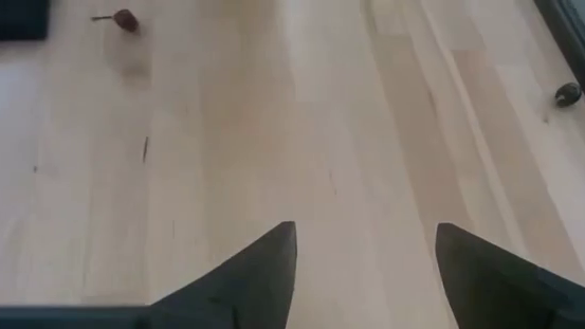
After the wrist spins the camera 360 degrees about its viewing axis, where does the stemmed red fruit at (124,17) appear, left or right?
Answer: left
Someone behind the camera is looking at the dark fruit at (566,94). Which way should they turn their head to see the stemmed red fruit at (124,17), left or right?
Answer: left
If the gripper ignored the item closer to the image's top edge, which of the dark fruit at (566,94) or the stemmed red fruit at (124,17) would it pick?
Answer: the dark fruit
